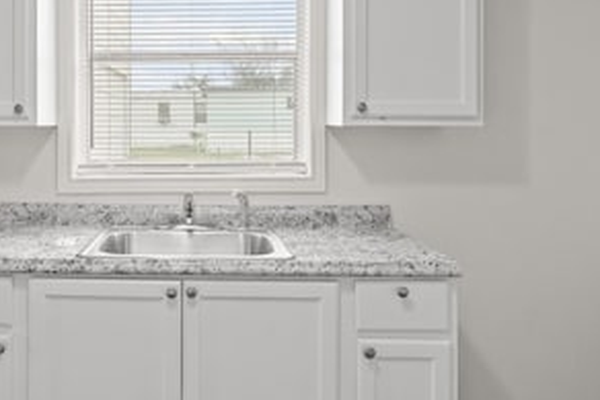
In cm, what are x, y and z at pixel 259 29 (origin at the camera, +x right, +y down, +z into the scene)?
(-17, -73, 304)

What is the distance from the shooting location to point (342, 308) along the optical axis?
2.31 m

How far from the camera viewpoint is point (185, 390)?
227cm

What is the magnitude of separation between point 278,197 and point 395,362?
3.04ft

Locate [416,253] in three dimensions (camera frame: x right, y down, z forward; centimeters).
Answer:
(36, 17, 246)

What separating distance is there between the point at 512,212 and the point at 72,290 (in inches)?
71.7

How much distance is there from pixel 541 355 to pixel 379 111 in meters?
1.27

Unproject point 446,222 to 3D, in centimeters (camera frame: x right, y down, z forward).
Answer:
(58, 8, 309)

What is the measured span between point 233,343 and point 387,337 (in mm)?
470

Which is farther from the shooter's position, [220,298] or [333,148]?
[333,148]

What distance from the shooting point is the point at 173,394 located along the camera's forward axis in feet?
7.41

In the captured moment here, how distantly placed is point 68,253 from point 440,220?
154cm

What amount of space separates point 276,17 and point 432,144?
833 mm

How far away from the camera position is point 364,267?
230 cm

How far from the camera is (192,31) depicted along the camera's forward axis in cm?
300

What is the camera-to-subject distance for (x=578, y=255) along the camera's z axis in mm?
3162

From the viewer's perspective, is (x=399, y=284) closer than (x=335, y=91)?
Yes

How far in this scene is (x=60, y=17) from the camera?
2.83 metres

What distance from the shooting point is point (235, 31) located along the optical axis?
3.03 m

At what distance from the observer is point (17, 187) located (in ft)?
9.41

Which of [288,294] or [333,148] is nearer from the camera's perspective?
[288,294]
